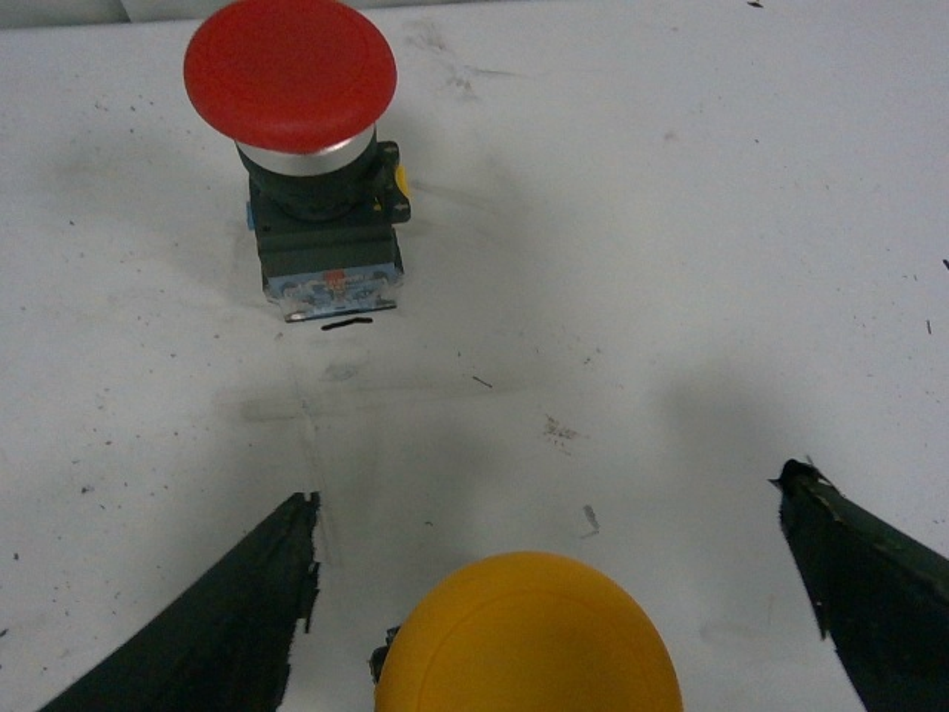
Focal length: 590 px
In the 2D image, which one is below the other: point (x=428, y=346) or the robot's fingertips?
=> The robot's fingertips.
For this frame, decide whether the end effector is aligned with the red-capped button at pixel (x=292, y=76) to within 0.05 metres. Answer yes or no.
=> No.
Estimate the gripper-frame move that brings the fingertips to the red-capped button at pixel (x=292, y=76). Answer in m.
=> Left: 0.042 metres / up: 0.061 metres / forward: 0.046 metres.
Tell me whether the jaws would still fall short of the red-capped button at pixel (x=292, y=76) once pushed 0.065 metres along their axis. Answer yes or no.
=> No.
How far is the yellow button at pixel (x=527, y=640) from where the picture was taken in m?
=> 0.072 metres.
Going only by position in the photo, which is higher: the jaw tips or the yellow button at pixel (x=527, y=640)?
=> The jaw tips.
